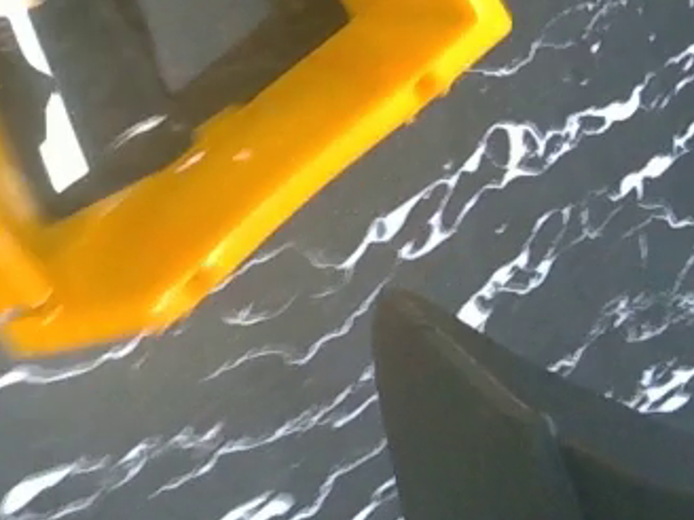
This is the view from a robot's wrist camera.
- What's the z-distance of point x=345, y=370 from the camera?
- 15.0 in
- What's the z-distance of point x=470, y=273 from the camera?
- 15.7 in
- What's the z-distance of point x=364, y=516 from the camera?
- 15.8 in
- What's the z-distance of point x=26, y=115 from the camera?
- 11.4 in
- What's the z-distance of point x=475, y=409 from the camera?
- 4.2 in
